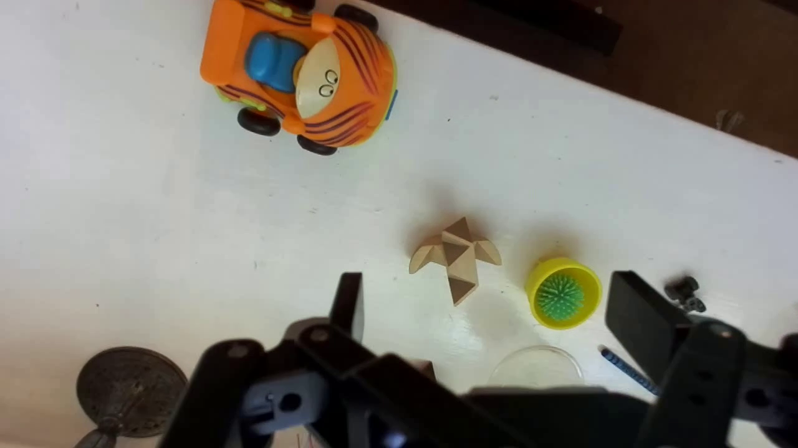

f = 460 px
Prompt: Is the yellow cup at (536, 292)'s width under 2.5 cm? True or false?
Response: false

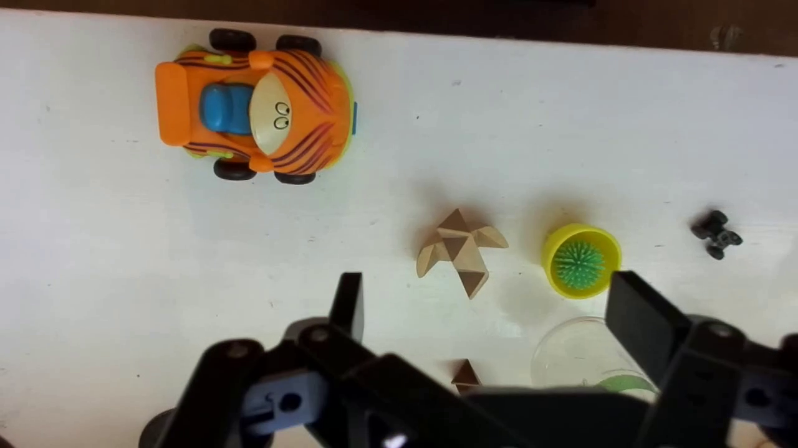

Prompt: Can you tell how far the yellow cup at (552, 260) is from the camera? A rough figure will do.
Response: 35 cm

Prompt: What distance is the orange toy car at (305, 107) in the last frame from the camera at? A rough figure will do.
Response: 27 cm

